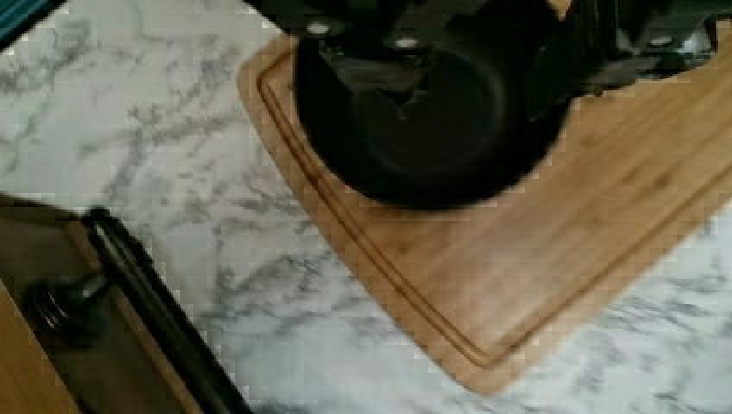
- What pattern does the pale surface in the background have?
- grey-veined white marble
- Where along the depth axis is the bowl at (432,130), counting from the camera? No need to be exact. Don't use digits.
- thirty-eight centimetres
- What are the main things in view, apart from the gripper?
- black round pan or bowl, wooden board, dark bar, round knob
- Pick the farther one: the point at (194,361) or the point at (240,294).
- the point at (240,294)
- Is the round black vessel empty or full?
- Empty
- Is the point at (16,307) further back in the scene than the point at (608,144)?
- no
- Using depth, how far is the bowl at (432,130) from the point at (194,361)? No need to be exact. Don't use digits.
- twenty-two centimetres
